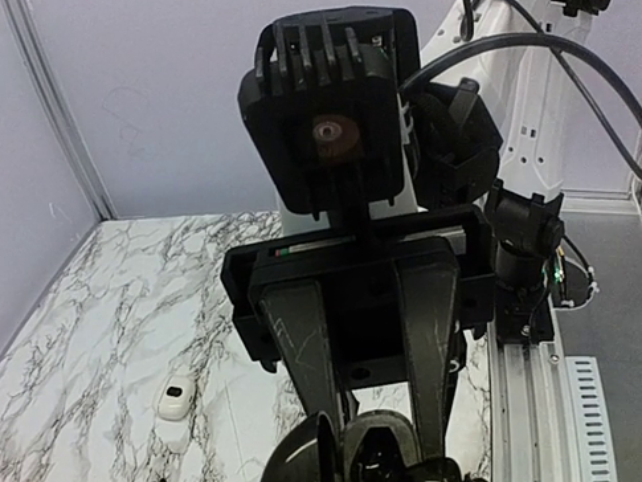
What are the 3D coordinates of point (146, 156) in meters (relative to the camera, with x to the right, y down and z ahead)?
(-0.328, -0.162, 0.792)

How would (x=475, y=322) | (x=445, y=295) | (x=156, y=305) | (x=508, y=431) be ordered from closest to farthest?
(x=445, y=295) → (x=475, y=322) → (x=508, y=431) → (x=156, y=305)

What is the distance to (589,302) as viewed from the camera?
0.485 metres

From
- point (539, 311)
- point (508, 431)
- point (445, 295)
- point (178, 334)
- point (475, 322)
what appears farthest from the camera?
point (178, 334)

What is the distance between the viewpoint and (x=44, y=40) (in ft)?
2.158

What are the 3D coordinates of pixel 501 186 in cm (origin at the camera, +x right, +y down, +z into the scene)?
(18.4, -5.8, 43.2)

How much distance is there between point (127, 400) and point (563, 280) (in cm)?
56.9

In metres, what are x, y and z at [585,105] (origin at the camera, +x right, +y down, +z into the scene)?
(0.394, -0.209, 0.570)

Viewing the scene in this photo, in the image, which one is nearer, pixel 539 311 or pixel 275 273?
pixel 275 273

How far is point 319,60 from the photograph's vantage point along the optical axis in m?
0.093

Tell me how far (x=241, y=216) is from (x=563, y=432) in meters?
0.578

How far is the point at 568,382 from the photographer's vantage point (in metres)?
0.410

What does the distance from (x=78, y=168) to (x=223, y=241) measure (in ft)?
1.240

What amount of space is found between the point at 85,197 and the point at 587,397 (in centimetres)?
92.0

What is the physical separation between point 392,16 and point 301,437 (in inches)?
7.03

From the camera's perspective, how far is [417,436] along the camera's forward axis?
0.110 m

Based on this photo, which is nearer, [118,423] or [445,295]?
[445,295]

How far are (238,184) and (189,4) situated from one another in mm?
329

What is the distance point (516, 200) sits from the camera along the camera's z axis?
1.403 ft

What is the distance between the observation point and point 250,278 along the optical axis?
0.152 meters

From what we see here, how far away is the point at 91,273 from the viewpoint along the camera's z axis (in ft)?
2.305

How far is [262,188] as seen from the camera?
0.788m

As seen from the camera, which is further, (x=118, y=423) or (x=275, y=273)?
(x=118, y=423)
